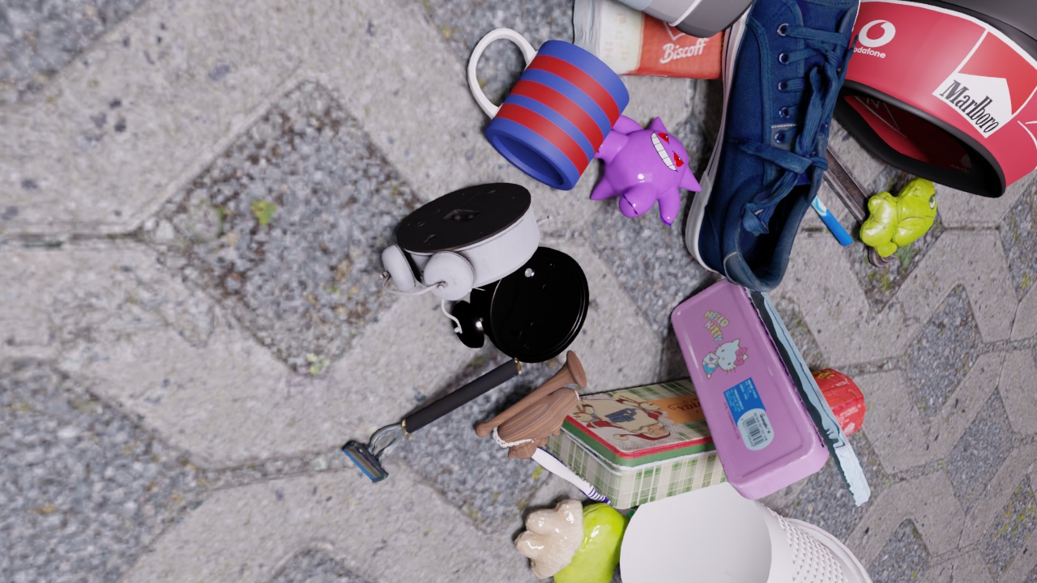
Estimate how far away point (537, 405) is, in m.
0.57
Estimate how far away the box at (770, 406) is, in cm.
62.0
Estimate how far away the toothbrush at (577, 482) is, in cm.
68.1
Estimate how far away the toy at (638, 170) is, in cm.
59.5
